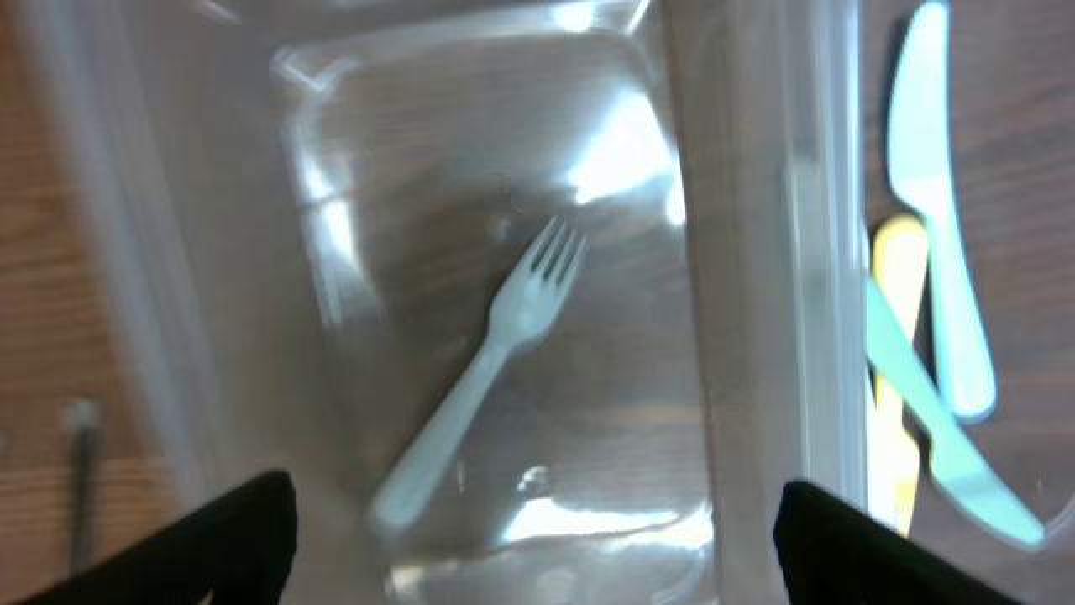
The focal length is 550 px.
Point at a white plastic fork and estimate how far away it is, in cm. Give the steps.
Location: (528, 303)
Endpoints: (388, 534), (572, 231)
Size in pixels = √((572 - 388)² + (534 - 231)²) = 354 px
Actual size ≈ 17.0 cm
Distance = focal length × actual size / size in pixels = 550 × 17.0 / 354 = 26.4 cm
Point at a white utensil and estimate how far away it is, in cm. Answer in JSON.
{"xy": [919, 148], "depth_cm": 22.2}
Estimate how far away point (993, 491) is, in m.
0.251
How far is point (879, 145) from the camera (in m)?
0.227
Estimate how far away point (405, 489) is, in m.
0.260
